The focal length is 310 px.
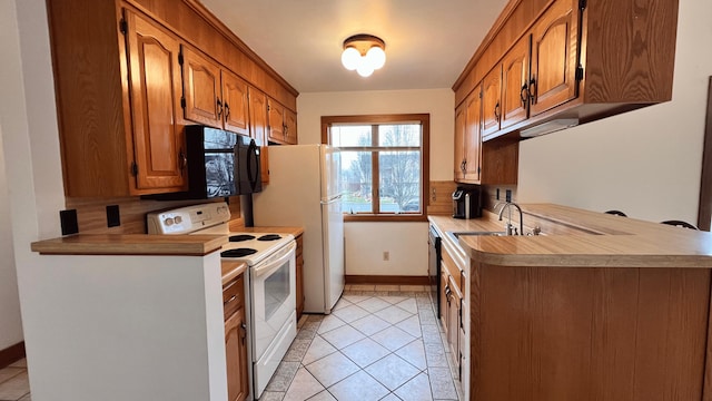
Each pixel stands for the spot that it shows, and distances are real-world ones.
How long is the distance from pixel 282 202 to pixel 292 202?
0.10 meters

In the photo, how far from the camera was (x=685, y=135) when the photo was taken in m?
2.75

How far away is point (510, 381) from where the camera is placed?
1191 mm

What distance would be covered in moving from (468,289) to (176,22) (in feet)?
6.55

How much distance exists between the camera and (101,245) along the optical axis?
4.13 ft

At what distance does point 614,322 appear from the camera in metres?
1.12

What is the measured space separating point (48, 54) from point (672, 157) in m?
4.34

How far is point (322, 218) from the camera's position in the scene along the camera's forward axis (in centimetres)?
302

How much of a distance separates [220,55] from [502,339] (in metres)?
2.34

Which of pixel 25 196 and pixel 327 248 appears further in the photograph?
pixel 327 248

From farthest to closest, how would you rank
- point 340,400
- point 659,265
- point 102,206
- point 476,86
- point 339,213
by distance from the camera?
point 339,213 > point 476,86 > point 340,400 > point 102,206 > point 659,265

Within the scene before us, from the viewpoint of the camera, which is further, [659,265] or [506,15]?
[506,15]

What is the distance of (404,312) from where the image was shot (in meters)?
3.16

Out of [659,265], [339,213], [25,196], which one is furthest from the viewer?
[339,213]

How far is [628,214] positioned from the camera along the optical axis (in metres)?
2.80

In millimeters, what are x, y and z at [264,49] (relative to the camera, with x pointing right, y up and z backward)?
(-746, 1225, -2543)

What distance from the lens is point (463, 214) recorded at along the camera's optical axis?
11.0 ft

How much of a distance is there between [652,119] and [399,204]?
98.2 inches

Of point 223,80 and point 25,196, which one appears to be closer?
point 25,196

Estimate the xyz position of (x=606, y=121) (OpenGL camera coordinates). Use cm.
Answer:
(221, 69, -275)

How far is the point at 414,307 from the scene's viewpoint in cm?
326

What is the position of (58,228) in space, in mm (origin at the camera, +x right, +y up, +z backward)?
(-1296, -123, -1362)

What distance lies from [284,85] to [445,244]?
7.85ft
